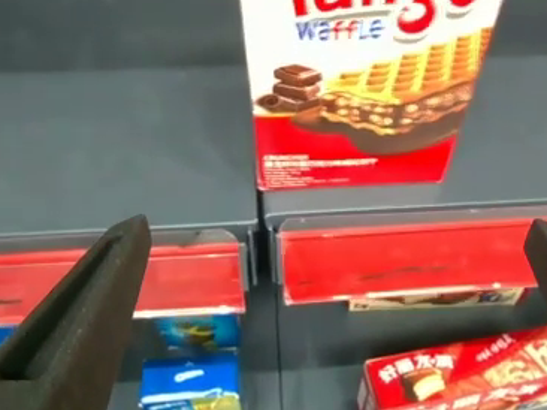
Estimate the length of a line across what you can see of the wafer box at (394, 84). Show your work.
True size ≈ 9.5 cm
Opposite edges: (250, 84), (476, 84)
Size in the image = 476 - 250 = 226 px
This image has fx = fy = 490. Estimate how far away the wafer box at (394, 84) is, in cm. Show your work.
Depth = focal length * true size / size in the image = 490 * 9.5 / 226 = 20.6 cm
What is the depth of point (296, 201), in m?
0.246
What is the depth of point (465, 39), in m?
0.189
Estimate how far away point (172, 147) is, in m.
0.273
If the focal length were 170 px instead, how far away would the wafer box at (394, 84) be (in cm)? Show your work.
Depth = focal length * true size / size in the image = 170 * 9.5 / 226 = 7.1 cm
